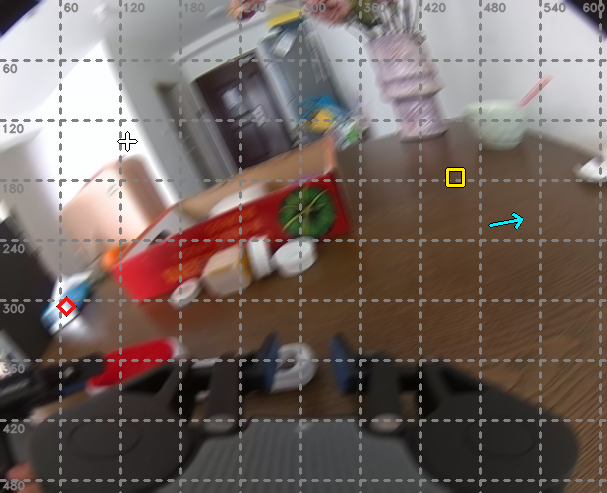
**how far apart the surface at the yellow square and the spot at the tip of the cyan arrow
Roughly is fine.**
About 5in.

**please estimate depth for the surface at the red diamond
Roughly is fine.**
About 18in.

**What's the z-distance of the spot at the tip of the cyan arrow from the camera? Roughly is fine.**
About 8in.

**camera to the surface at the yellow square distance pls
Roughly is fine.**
About 12in.

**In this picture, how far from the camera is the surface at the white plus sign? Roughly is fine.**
About 89in.

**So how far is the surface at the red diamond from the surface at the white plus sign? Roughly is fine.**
About 105in.

